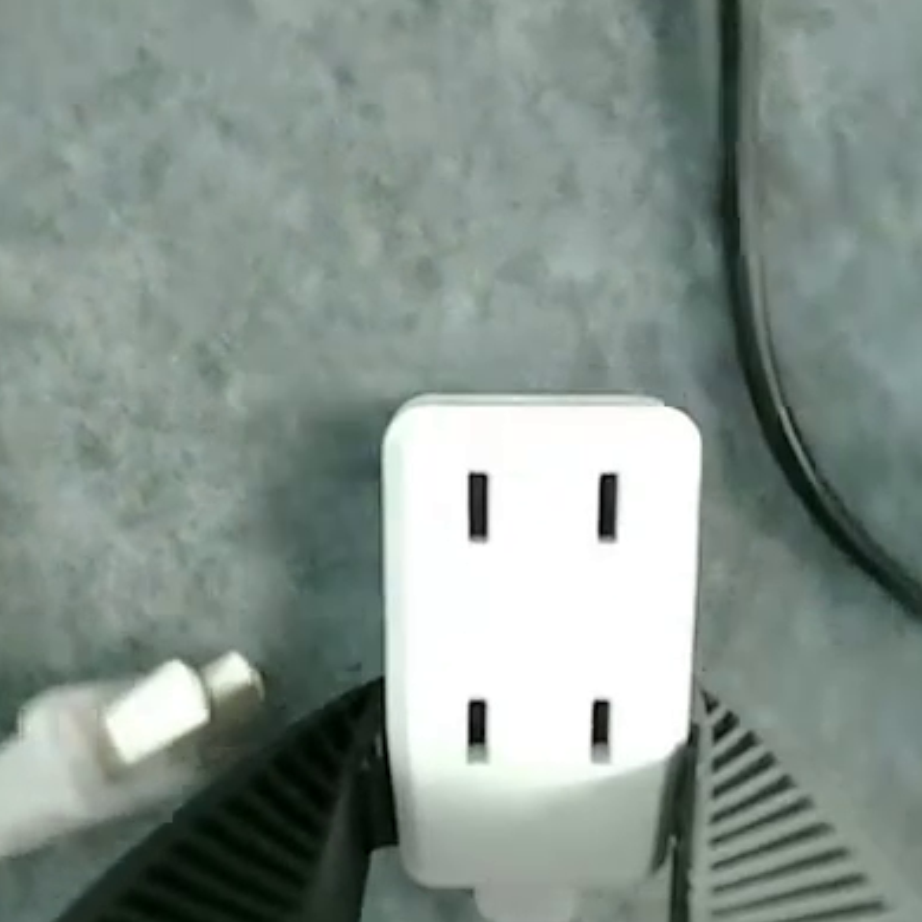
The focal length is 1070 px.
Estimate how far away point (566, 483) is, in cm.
9.9
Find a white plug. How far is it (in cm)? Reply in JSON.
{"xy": [540, 511], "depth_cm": 10.0}
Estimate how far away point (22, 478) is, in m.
0.130
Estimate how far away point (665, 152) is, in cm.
11.2
